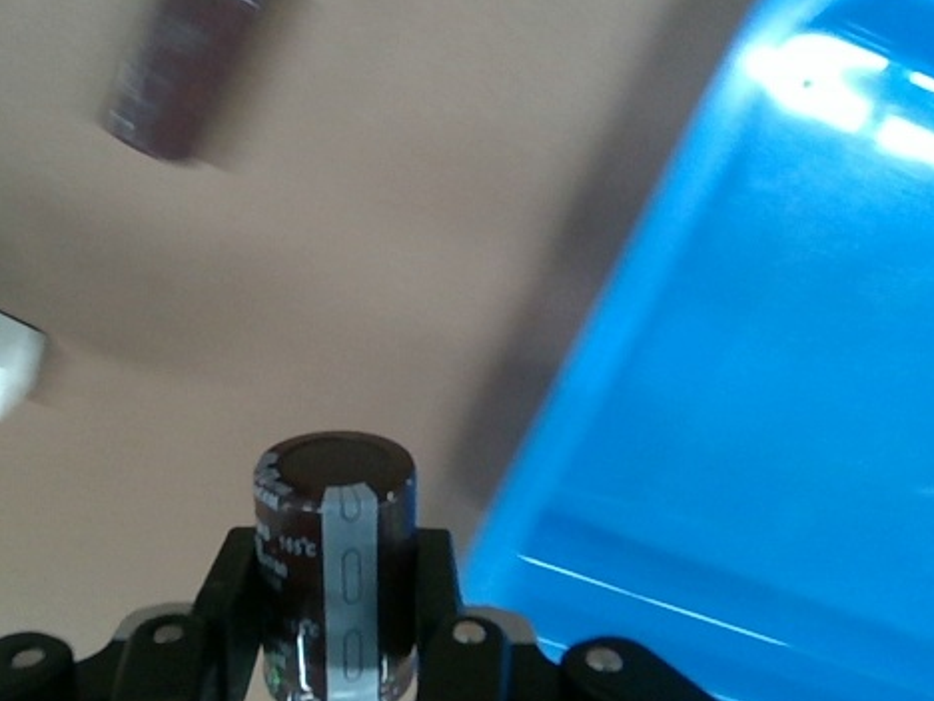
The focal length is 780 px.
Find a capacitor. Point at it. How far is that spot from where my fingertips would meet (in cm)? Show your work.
Where the fingertips would meet: at (337, 600), depth ≈ 16.4 cm
Capacitor: at (332, 490), depth ≈ 13.4 cm
Forward = object depth − fingertip depth = 13.4 − 16.4 = -3.0 cm
Right of the fingertips ≈ 0.1 cm
Down from the fingertips ≈ -3.1 cm
Distance = √(forward² + right² + down²) = √((-3.0)² + 0.1² + (-3.1)²) = 4.3 cm
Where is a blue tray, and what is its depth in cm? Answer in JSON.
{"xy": [763, 484], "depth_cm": 29.3}
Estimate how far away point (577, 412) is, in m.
0.25
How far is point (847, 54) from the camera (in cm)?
23.7
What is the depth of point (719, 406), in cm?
28.1
